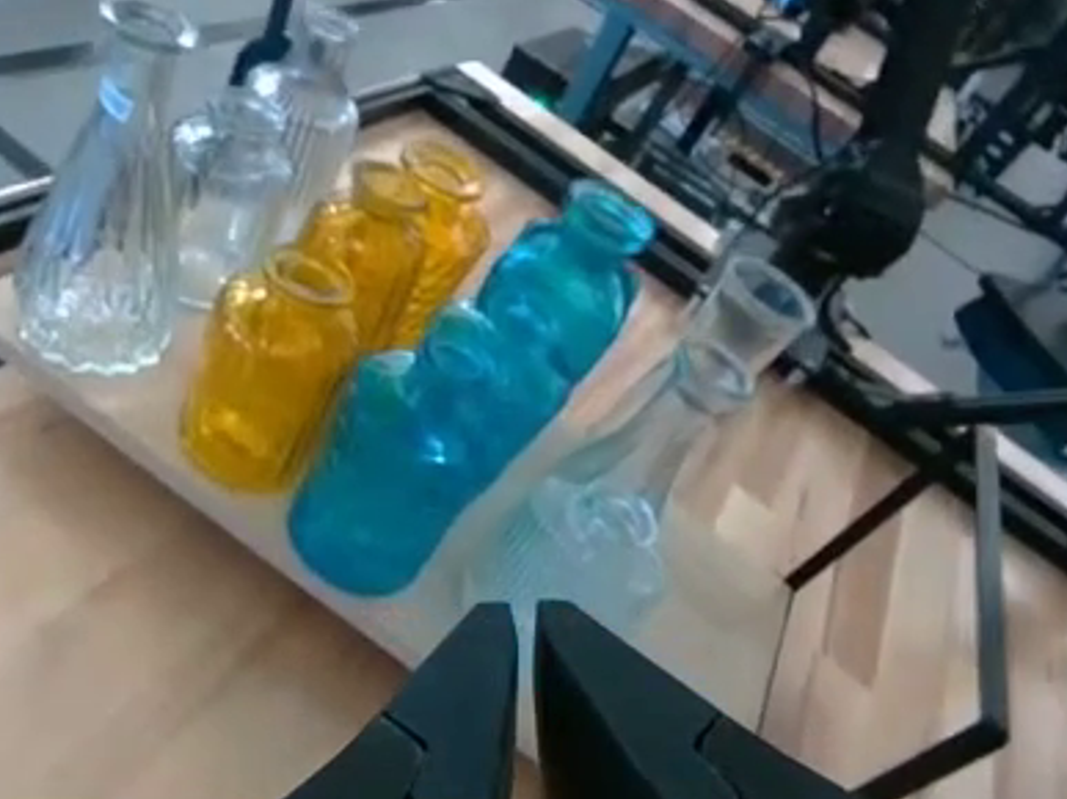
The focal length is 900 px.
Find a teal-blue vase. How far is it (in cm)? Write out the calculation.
Pixel: (561, 287)
Edge pixels: (523, 233), (625, 312)
Apparent size = √((625 − 523)² + (312 − 233)²) = 129 px
Physical size ≈ 6.1 cm
Distance from the camera = focal length × physical size ÷ apparent size = 900 × 6.1 ÷ 129 = 42.6 cm
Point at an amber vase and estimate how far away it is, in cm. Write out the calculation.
Pixel: (365, 230)
Edge pixels: (303, 232), (417, 272)
Apparent size = √((417 − 303)² + (272 − 232)²) = 121 px
Physical size ≈ 5.1 cm
Distance from the camera = focal length × physical size ÷ apparent size = 900 × 5.1 ÷ 121 = 37.9 cm
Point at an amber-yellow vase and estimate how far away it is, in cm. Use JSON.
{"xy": [277, 345], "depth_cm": 33.7}
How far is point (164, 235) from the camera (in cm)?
36.4
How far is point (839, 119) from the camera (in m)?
1.588
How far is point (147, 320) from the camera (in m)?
0.387
